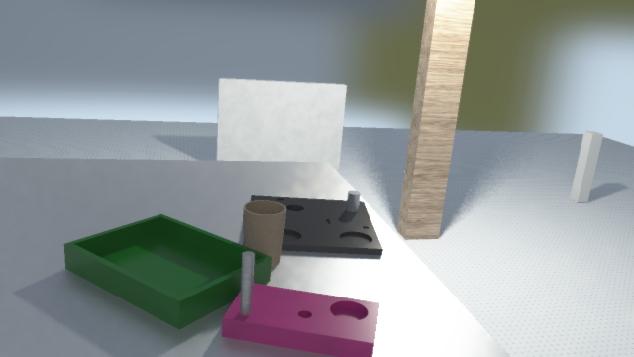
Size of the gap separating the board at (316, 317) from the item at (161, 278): 0.5 centimetres
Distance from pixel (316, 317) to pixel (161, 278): 18.8 centimetres
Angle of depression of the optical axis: 17°
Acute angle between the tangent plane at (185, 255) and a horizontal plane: 0°
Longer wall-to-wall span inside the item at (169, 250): 17.4 centimetres
